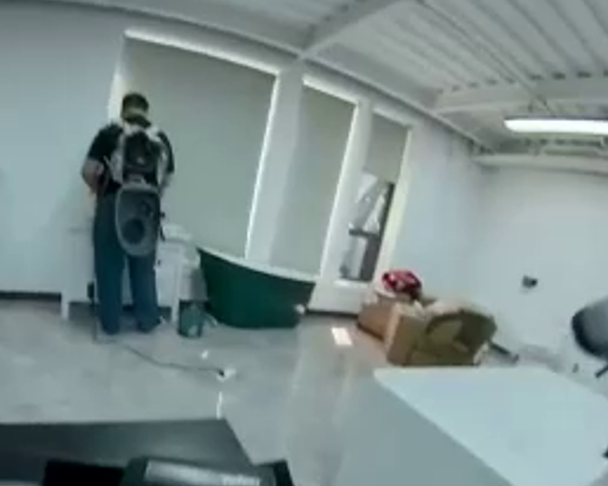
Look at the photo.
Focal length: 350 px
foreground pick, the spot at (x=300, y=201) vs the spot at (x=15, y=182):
The spot at (x=15, y=182).
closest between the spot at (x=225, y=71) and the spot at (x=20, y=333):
The spot at (x=20, y=333).
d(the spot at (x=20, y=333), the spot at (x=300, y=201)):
3.09 m.
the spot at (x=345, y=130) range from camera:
4.29 m.
